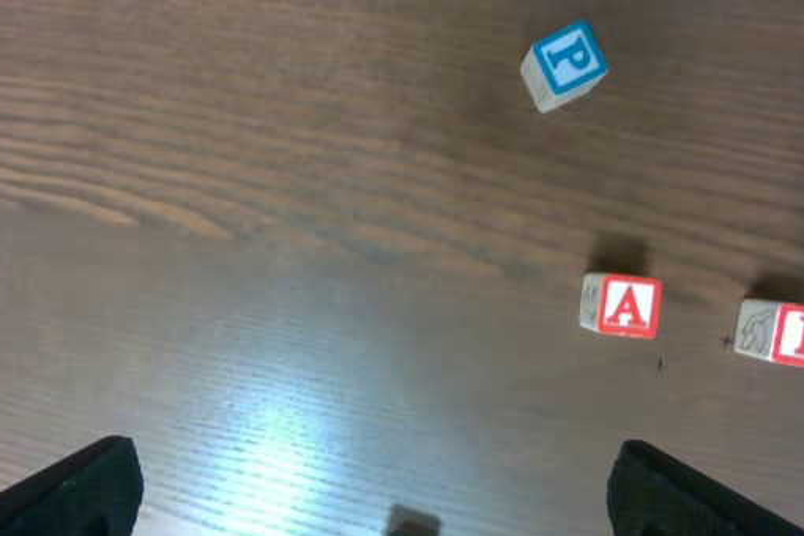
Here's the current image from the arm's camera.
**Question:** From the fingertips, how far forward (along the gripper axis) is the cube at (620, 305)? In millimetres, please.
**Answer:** approximately 157 mm

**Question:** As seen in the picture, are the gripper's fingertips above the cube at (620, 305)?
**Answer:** no

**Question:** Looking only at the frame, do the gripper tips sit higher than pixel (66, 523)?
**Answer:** yes

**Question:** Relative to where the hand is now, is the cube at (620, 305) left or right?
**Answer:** right

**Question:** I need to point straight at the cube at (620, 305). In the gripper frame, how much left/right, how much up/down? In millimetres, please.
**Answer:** right: 128 mm, then down: 51 mm

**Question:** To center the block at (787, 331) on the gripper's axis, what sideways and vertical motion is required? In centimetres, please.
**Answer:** right: 20.8 cm, then down: 5.9 cm

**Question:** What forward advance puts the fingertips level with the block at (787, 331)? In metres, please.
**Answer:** approximately 0.145 m

